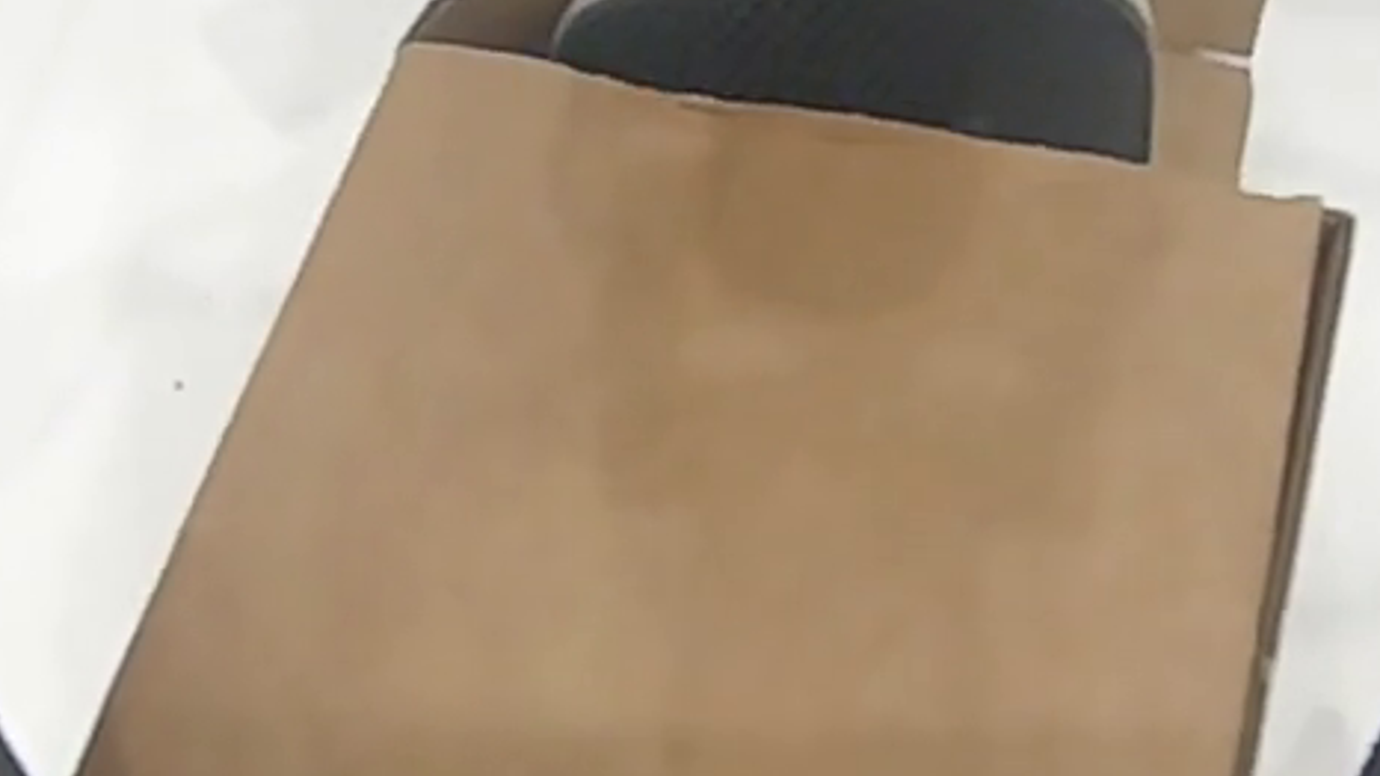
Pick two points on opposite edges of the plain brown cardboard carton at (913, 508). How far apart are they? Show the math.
Physical size ≈ 7.9 cm
Edges: (284, 305), (1273, 625)
Size in the image = √((1273 - 284)² + (625 - 305)²) = 1039 px
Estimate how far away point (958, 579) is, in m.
0.10
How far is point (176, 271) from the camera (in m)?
0.22
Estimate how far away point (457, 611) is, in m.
0.10
